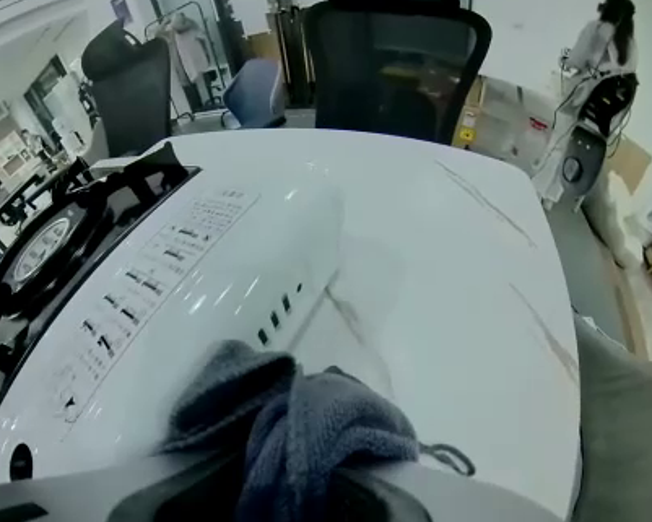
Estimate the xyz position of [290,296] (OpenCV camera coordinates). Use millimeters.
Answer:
(-19, 19, 128)

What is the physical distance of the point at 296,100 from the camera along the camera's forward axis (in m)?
2.981

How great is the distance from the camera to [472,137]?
1.875 m

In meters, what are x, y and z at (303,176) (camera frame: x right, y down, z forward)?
(-0.012, -0.049, 0.142)

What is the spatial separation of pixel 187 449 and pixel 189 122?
443.8 cm

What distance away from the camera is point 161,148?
5.43 inches

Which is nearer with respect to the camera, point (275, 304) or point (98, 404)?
point (98, 404)

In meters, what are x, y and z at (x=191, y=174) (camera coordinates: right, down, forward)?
(-0.087, -0.062, 0.151)

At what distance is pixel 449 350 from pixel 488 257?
4.19 inches

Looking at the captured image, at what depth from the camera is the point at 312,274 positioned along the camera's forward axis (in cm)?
14.9

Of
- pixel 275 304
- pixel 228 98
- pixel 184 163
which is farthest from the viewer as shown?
pixel 228 98

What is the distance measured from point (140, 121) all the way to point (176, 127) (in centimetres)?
344.6

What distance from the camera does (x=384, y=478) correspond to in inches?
2.18

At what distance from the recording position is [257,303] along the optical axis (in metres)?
0.100

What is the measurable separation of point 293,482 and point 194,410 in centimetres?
4.8

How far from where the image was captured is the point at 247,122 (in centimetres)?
120.0

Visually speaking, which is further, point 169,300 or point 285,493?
point 169,300

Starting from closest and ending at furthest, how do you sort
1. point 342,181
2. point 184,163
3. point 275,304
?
point 275,304 < point 342,181 < point 184,163

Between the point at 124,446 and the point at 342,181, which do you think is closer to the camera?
the point at 124,446

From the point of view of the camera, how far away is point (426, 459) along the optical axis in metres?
0.109

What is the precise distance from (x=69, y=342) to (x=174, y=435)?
0.211 feet

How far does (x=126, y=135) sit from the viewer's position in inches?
29.82

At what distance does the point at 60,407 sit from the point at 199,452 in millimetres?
60
